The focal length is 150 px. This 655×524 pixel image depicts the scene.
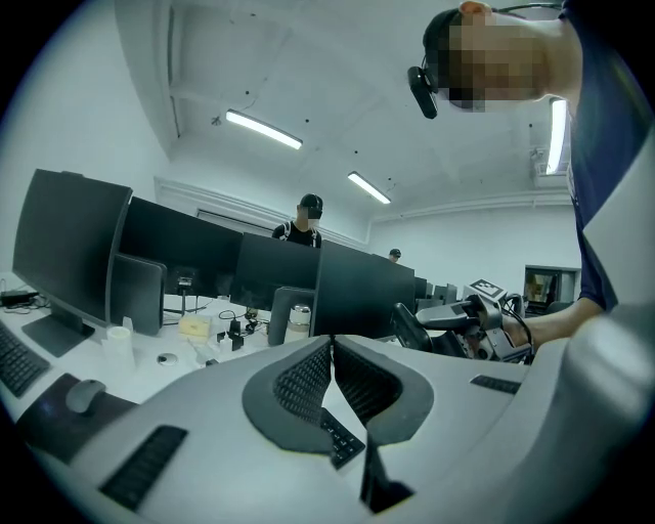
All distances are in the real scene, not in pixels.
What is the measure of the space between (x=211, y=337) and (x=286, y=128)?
10.453ft

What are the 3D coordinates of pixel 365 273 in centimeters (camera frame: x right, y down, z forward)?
(13.0, 4.4, 51.5)

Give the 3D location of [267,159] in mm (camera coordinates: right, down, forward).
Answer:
(-1327, -2255, 2929)

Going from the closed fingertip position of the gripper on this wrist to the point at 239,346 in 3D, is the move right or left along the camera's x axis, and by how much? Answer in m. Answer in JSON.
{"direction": "left", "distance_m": 0.303}

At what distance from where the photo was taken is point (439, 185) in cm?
281.4

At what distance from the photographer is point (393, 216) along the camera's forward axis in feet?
12.662

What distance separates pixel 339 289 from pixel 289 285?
39.2cm

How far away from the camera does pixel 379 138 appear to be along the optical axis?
2.185 metres

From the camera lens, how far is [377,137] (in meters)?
2.176

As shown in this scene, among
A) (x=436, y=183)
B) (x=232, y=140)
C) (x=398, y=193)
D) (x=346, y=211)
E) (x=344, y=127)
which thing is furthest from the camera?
(x=346, y=211)

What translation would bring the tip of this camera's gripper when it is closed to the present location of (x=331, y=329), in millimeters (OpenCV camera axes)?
(2, 140, 305)

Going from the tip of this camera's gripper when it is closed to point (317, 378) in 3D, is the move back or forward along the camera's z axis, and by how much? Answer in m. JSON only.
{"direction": "back", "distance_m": 0.027}

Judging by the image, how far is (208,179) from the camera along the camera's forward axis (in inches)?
91.18

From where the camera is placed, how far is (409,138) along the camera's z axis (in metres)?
2.001

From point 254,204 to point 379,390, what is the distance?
325.7cm

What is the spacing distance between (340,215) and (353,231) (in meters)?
0.613

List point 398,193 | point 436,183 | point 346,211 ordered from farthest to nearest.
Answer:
point 346,211, point 398,193, point 436,183

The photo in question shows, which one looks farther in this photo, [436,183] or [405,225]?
[405,225]

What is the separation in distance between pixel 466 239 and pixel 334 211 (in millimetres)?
3106

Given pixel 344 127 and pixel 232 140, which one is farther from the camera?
pixel 232 140

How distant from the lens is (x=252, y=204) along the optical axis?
2.714 m

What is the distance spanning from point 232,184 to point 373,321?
3.379 m

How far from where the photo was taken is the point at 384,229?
4119 mm

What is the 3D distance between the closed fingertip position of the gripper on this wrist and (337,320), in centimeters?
34.2

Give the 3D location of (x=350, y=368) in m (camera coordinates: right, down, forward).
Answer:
(0.014, 0.067, 0.084)

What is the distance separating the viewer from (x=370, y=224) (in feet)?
14.910

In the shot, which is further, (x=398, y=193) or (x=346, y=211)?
(x=346, y=211)
